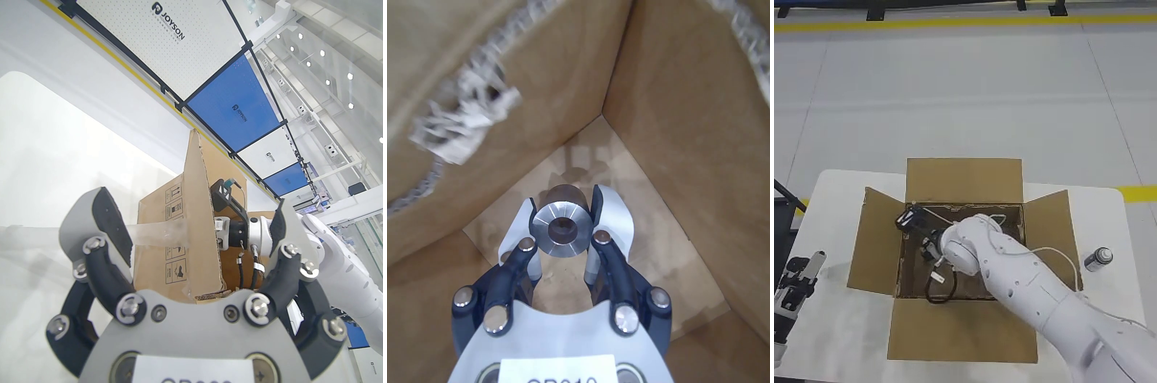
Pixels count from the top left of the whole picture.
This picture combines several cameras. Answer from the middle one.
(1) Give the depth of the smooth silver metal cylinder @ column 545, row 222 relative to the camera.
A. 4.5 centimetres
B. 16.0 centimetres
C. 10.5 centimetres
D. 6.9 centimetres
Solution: C.
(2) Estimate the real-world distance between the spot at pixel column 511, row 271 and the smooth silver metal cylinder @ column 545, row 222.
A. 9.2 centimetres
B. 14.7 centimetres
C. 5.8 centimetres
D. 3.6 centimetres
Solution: D.
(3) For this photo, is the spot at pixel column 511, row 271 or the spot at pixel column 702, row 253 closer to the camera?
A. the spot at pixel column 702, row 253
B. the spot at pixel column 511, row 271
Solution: B.
